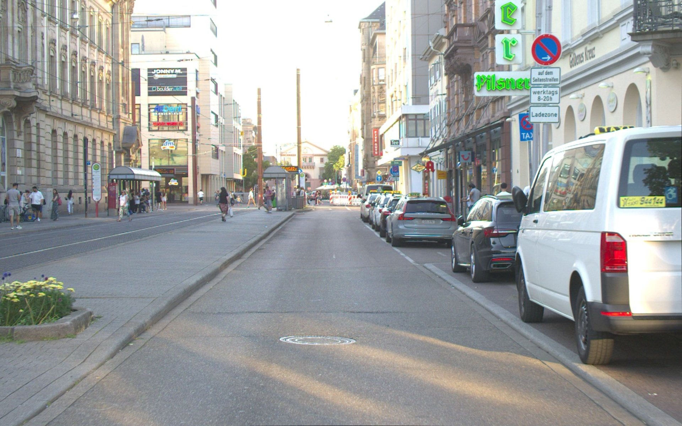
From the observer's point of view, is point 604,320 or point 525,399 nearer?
point 525,399

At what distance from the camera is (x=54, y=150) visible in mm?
71463

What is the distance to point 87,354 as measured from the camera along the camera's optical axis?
1089 centimetres

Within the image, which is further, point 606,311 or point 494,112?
point 494,112

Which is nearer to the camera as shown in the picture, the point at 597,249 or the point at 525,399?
the point at 525,399

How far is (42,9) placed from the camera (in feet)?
224

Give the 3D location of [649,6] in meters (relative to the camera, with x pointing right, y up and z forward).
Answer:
(6.31, 4.08, 24.73)

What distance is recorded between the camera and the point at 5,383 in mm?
9213

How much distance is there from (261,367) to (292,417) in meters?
2.09

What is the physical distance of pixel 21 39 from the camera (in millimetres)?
63856

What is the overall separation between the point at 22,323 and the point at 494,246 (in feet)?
30.0

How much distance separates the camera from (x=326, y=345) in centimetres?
1144

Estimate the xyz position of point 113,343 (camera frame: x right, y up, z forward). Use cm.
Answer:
(-211, -125, 1139)

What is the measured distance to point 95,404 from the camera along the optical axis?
8.42 metres

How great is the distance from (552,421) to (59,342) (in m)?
5.24

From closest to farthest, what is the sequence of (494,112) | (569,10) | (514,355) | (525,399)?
(525,399) → (514,355) → (569,10) → (494,112)

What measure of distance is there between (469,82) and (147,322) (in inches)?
2026

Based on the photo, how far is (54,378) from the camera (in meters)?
9.60

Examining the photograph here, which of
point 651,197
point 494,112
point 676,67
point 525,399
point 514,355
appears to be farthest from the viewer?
point 494,112

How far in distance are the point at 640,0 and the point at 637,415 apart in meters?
21.7

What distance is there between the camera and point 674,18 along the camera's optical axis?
83.9ft

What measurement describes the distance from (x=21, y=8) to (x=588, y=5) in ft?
128

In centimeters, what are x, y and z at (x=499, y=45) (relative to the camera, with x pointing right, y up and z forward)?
(605, 610, 4569)
